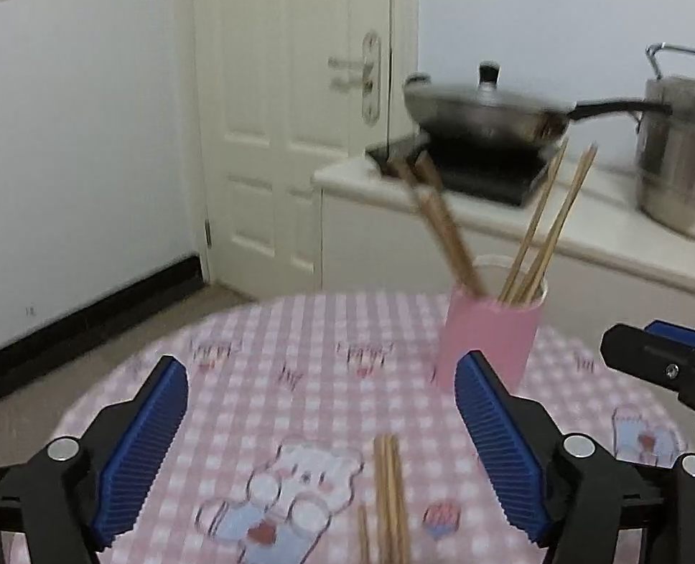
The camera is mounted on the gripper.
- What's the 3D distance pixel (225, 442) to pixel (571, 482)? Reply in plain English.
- Roughly 31.0 centimeters.
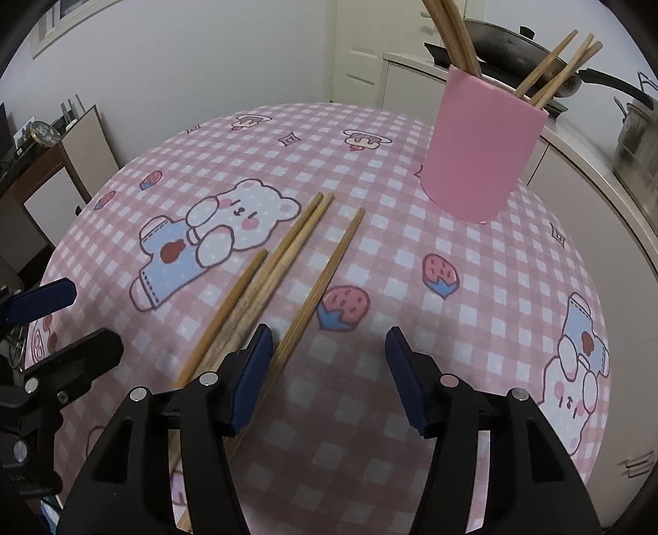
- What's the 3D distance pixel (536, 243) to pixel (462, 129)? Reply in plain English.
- Roughly 12.7 centimeters.
